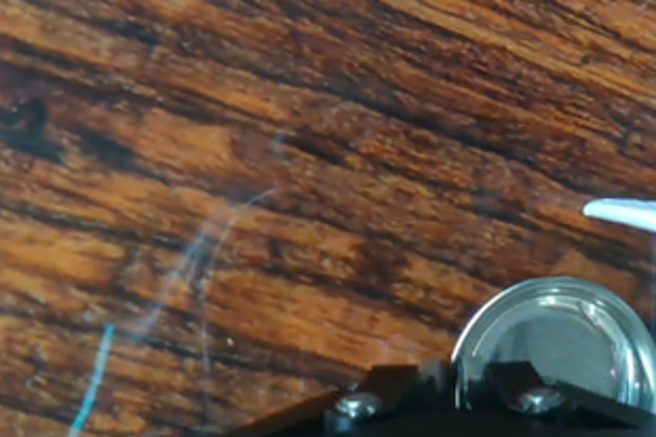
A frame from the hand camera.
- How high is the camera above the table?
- It's 10.7 inches up.
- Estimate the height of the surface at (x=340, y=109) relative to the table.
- Its height is 0.0 inches.
